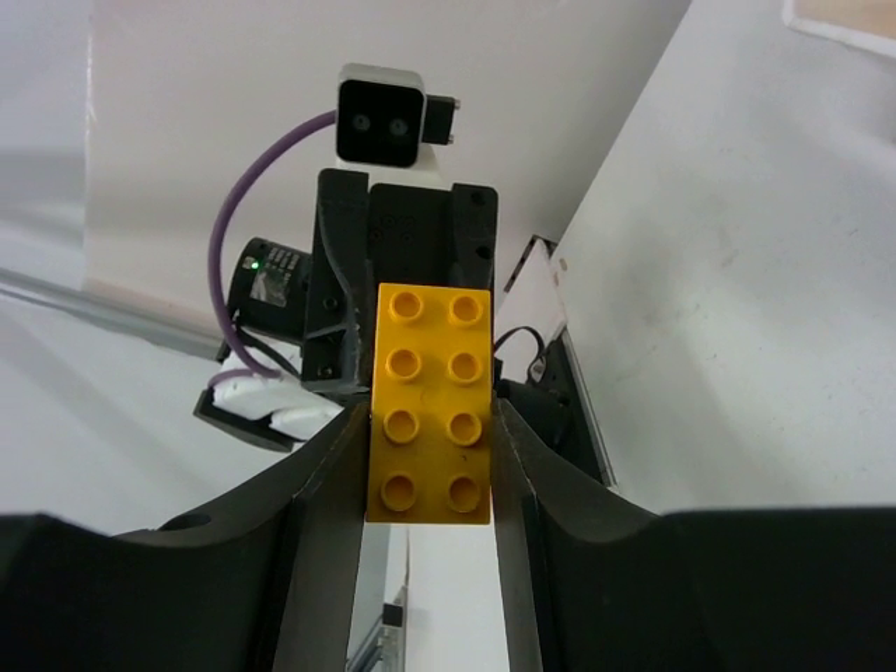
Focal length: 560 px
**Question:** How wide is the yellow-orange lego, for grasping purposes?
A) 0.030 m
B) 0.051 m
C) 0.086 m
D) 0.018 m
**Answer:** A)

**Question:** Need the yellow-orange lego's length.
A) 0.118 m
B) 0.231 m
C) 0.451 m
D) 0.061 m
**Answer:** D)

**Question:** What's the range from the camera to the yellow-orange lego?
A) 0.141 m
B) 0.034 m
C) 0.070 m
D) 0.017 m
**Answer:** A)

